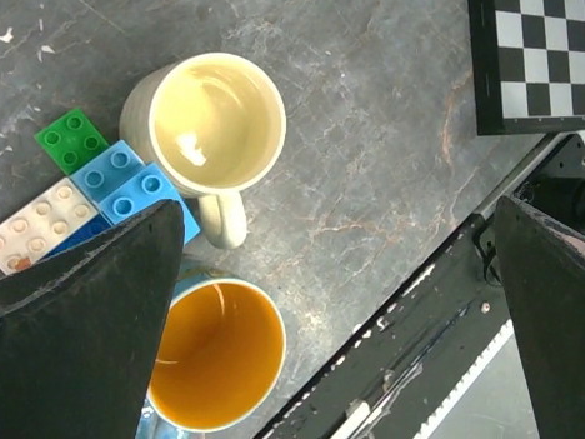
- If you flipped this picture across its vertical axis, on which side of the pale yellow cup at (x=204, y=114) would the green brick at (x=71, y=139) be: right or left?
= right
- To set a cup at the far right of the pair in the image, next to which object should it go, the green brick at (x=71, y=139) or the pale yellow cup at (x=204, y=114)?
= the pale yellow cup
